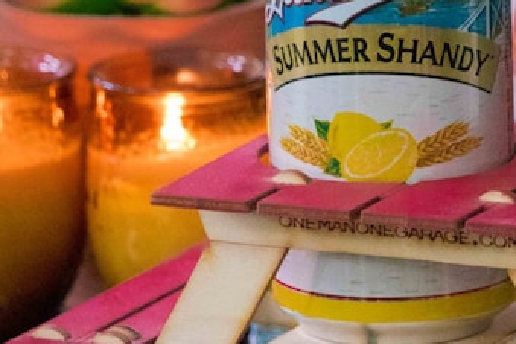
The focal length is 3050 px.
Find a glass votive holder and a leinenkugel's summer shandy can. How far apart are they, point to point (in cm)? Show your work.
Glass votive holder: pixel (160, 145), depth ≈ 92.5 cm
Leinenkugel's summer shandy can: pixel (388, 2), depth ≈ 76.3 cm
Offset in the image plane ≈ 8.1 cm
Depth offset = 92.5 - 76.3 = 16.2 cm
Straight-line distance = √(offset in the image plane² + depth offset²) = √(8.1² + 16.2²) = 18.1 cm
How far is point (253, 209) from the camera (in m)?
0.773
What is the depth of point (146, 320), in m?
0.828
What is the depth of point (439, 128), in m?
0.774
